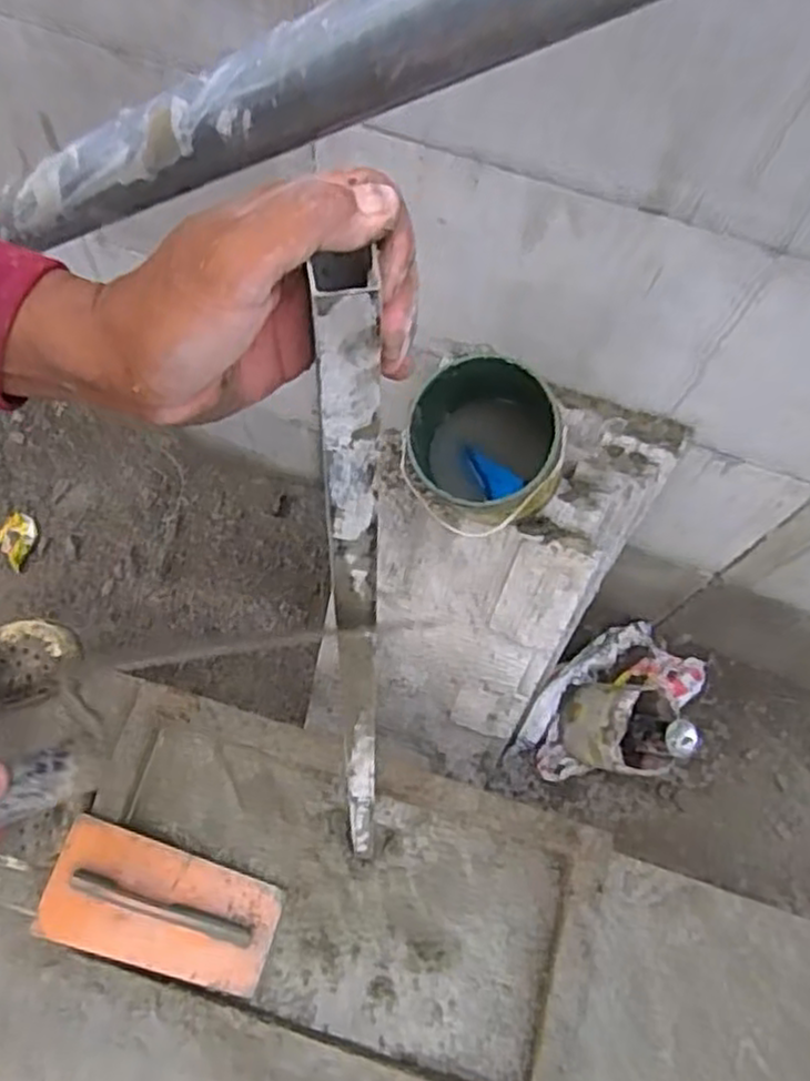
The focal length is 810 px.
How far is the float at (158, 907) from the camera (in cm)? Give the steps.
Endpoints: (49, 875), (270, 948)
True size ~ 31.5 cm
Size in pixels = sqrt((270 - 49)**2 + (948 - 875)**2) = 233 px
Distance from the camera = focal length * true size / size in pixels = 810 * 31.5 / 233 = 109.5 cm
